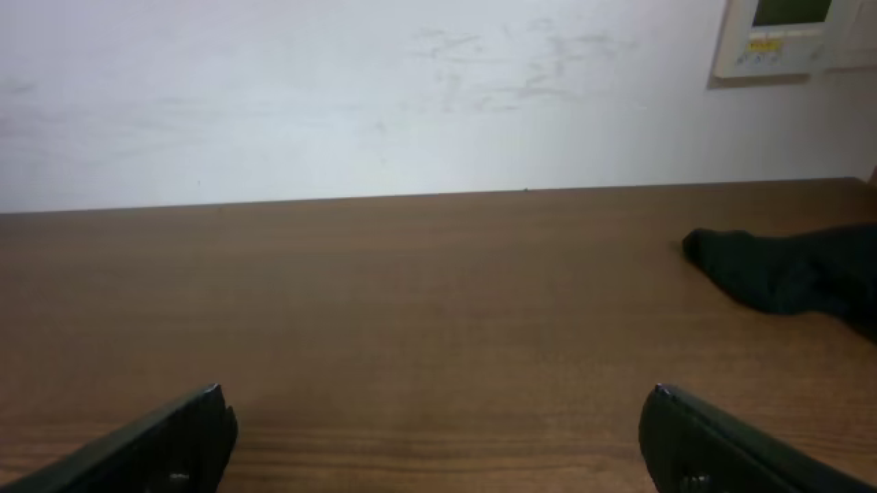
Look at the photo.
Q: How far does the black fabric at <802, 273> sit to either side of the jaws?
(1) 0.308 m right (2) 0.308 m left
A: 1
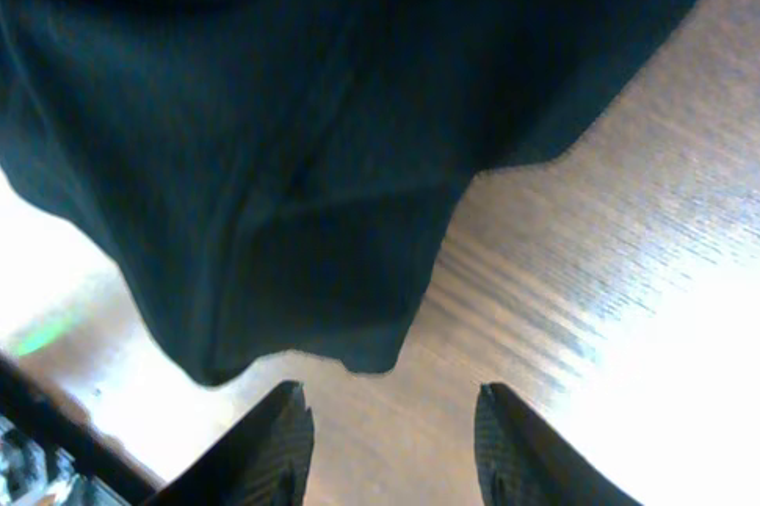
Q: How far does the black fabric at <354, 82> sit to either side of the jaws in m?
A: 0.012 m left.
